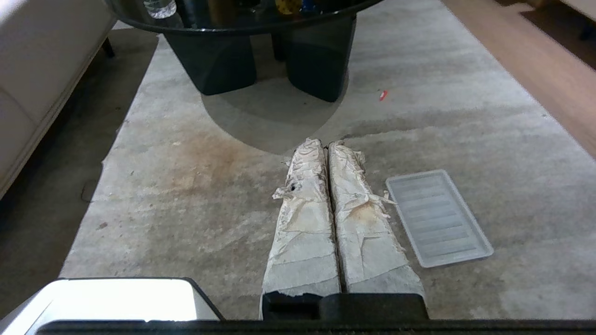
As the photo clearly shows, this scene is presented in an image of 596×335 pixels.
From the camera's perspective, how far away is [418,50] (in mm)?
1291

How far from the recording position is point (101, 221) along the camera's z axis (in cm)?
86.0

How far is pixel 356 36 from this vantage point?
1.404 m

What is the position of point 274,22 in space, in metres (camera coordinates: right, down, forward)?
(-0.051, -0.313, 0.632)

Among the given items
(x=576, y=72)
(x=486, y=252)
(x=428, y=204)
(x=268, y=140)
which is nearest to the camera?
(x=486, y=252)

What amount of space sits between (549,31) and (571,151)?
0.770 metres

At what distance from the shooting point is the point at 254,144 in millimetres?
1001

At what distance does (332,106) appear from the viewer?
1095 mm

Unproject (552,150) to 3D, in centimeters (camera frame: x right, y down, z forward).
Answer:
(77.5, -5.9, 89.5)

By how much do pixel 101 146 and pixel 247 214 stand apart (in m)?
0.646

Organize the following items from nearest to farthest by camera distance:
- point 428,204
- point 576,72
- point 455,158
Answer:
point 428,204, point 455,158, point 576,72

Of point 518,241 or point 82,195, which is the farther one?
point 82,195

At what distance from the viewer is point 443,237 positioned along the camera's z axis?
2.441 ft

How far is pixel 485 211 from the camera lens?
0.781 meters

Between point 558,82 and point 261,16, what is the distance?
1145 millimetres

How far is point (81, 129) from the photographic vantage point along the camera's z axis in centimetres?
113.5

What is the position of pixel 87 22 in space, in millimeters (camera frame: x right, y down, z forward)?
(-815, -572, 1143)

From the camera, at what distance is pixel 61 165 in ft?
3.359

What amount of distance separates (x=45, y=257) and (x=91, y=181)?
255 millimetres

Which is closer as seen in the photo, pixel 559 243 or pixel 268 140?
pixel 559 243

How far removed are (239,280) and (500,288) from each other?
0.599 m

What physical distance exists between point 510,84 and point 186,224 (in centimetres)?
123.8

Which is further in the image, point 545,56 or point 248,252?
point 545,56
